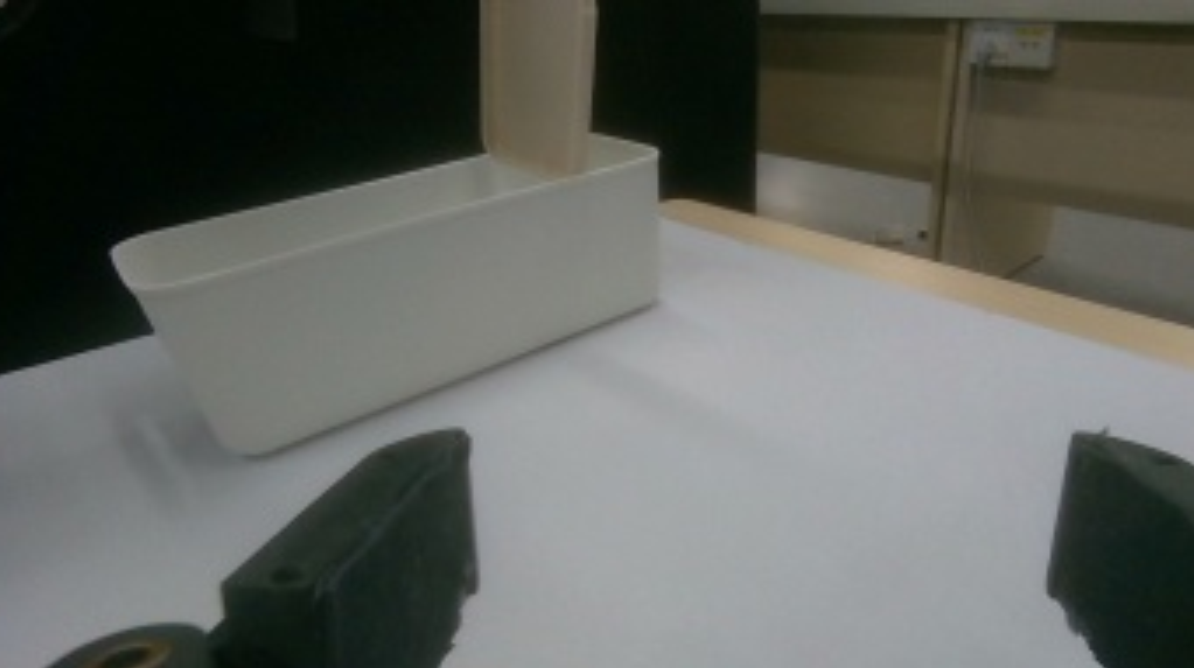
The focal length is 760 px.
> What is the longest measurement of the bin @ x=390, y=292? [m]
0.257 m
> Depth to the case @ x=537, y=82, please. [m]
0.415 m
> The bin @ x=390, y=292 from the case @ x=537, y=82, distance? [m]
0.144 m
